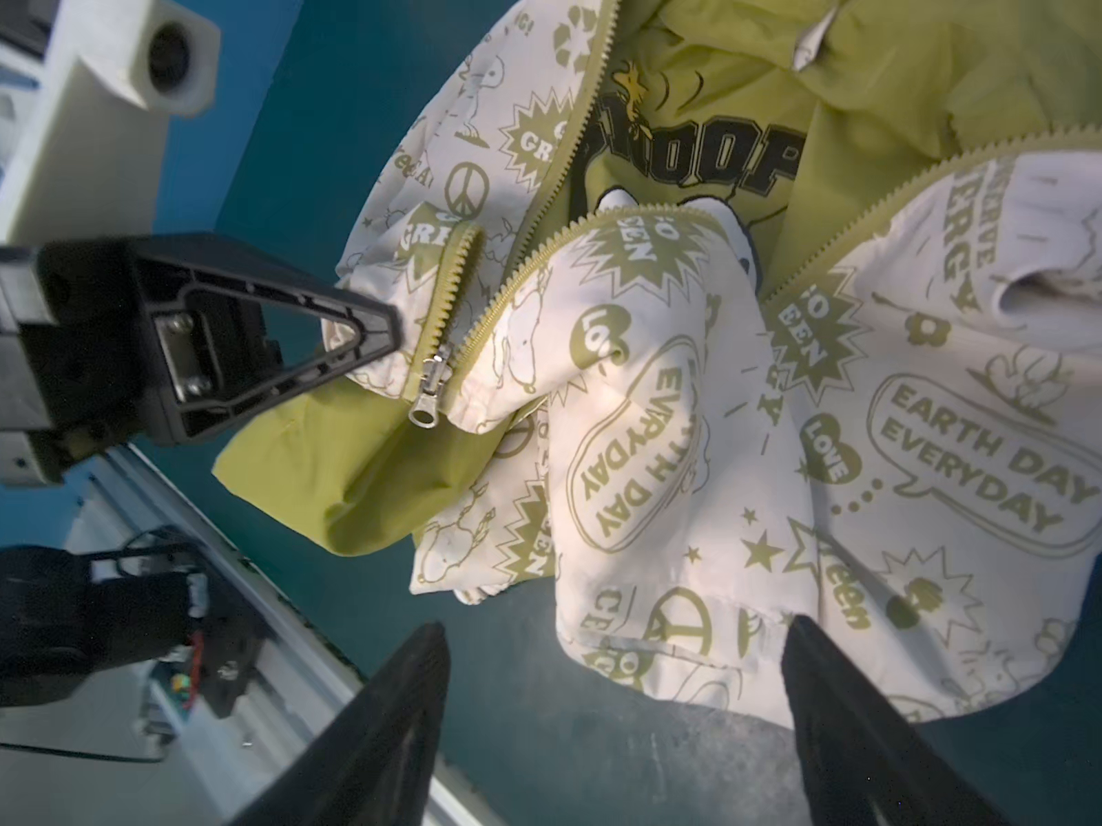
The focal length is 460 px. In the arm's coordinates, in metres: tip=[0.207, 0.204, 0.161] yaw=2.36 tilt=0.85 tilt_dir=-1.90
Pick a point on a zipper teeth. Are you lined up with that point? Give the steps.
Zipper teeth: pixel (1098, 135)
Where the gripper would land if it went straight down: (712, 588)
Error right in the image ≈ 0.131 m
Error up in the image ≈ 0.127 m
Image right, in the arm's axes = (cos(yaw), sin(yaw)) = (cos(2.36), sin(2.36)) = (-0.710, 0.704)
Image up, in the arm's axes = (-sin(yaw), cos(yaw)) = (-0.704, -0.710)
Move = error right * image right + error up * image up = 0.131 * (-0.710, 0.704) + 0.127 * (-0.704, -0.710) = (-0.182, 0.002) m
Target = tip + move = (0.207, 0.204) + (-0.182, 0.002) = (0.025, 0.206) m
Distance to move = sqrt((-0.182)^2 + 0.002^2) = 0.182 m
Lined up (within 0.02 m)? 0.182 >= 0.02, so no
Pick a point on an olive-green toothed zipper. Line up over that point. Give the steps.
Olive-green toothed zipper: pixel (864, 225)
Where the gripper would land if it went straight down: (712, 588)
Error right in the image ≈ 0.073 m
Error up in the image ≈ 0.141 m
Image right, in the arm's axes = (cos(yaw), sin(yaw)) = (cos(2.36), sin(2.36)) = (-0.710, 0.704)
Image up, in the arm's axes = (-sin(yaw), cos(yaw)) = (-0.704, -0.710)
Move = error right * image right + error up * image up = 0.073 * (-0.710, 0.704) + 0.141 * (-0.704, -0.710) = (-0.151, -0.049) m
Target = tip + move = (0.207, 0.204) + (-0.151, -0.049) = (0.056, 0.155) m
Distance to move = sqrt((-0.151)^2 + (-0.049)^2) = 0.159 m
Lined up before moving (within 0.02 m)? 0.159 >= 0.02, so no
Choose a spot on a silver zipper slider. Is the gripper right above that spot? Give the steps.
Silver zipper slider: pixel (423, 414)
Where the gripper would land if it went straight down: (712, 588)
Error right in the image ≈ -0.110 m
Error up in the image ≈ 0.065 m
Image right, in the arm's axes = (cos(yaw), sin(yaw)) = (cos(2.36), sin(2.36)) = (-0.710, 0.704)
Image up, in the arm's axes = (-sin(yaw), cos(yaw)) = (-0.704, -0.710)
Move = error right * image right + error up * image up = -0.110 * (-0.710, 0.704) + 0.065 * (-0.704, -0.710) = (0.032, -0.124) m
Target = tip + move = (0.207, 0.204) + (0.032, -0.124) = (0.239, 0.080) m
Distance to move = sqrt(0.032^2 + (-0.124)^2) = 0.128 m
Lined up (within 0.02 m)? 0.128 >= 0.02, so no
